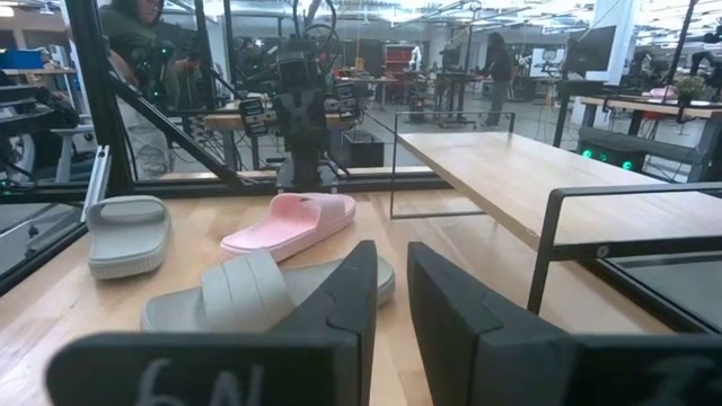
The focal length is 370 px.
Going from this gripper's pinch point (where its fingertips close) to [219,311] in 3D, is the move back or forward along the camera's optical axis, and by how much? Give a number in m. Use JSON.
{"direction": "forward", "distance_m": 0.200}

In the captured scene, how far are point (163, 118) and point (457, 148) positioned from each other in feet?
1.768

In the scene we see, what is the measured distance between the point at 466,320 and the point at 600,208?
267 millimetres

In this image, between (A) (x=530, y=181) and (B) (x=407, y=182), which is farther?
(B) (x=407, y=182)

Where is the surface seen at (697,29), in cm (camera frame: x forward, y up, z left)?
(316.6, 149.9, -294.6)

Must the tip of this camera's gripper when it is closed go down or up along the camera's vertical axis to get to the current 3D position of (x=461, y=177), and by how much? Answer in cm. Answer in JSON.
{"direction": "up", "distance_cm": 4.2}

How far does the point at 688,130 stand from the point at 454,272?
406.8 cm

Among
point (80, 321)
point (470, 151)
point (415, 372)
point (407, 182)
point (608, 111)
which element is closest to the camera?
point (415, 372)

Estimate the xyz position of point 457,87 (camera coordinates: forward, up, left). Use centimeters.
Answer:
(476.8, 149.2, -126.5)

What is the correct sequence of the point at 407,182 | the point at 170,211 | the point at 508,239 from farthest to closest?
1. the point at 407,182
2. the point at 170,211
3. the point at 508,239

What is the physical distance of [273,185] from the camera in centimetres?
74.7

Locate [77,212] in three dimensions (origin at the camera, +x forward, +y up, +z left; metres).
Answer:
(0.682, -0.021, 0.534)

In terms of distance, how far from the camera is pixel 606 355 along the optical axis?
0.034 meters

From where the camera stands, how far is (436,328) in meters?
0.080

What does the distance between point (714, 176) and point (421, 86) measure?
308.0cm

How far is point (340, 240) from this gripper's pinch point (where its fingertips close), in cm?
44.7

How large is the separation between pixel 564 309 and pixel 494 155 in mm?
194

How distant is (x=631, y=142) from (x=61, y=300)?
12.641 ft

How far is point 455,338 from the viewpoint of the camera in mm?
69

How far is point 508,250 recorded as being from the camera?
1.729 ft

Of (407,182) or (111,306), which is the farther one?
(407,182)

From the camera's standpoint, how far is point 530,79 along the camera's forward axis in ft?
14.950

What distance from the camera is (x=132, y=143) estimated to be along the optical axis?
71.9 cm

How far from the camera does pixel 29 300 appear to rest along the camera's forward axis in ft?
1.314

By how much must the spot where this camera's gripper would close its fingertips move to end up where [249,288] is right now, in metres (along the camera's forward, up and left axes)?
(0.218, -0.059, 0.110)

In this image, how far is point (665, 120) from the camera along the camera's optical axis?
10.620ft

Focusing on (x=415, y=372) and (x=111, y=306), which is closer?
(x=415, y=372)
